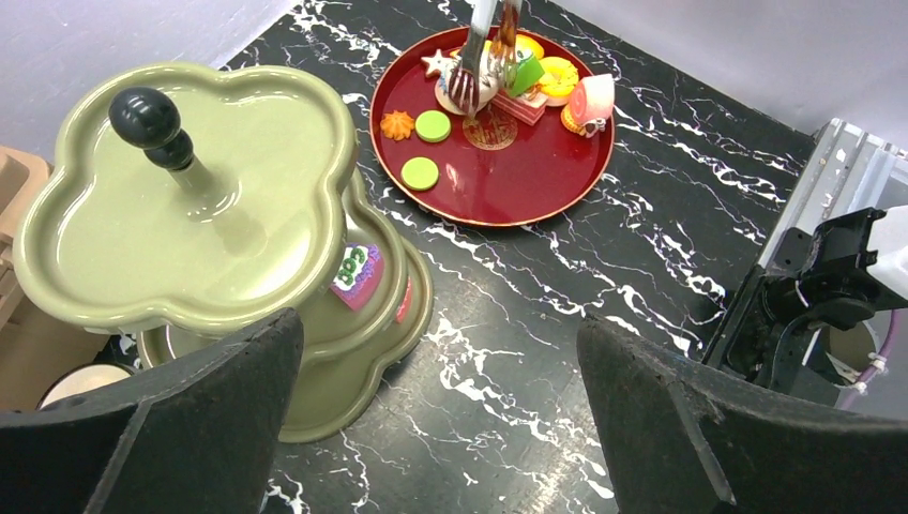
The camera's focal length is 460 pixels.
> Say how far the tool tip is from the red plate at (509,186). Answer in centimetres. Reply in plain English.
The red plate at (509,186) is located 43.5 centimetres from the end effector's fingertips.
